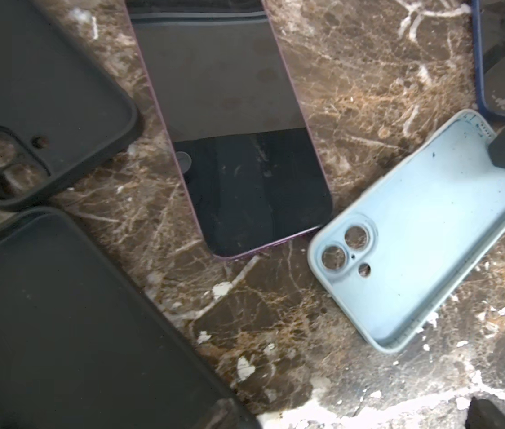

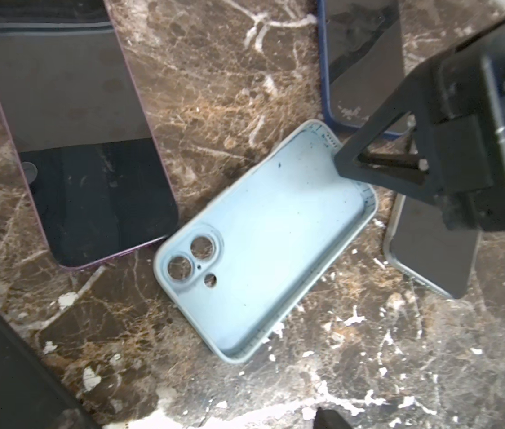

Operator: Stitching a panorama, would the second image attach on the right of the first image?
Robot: yes
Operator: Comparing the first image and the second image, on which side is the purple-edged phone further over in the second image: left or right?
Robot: left
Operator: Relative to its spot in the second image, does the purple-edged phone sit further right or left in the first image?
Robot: right
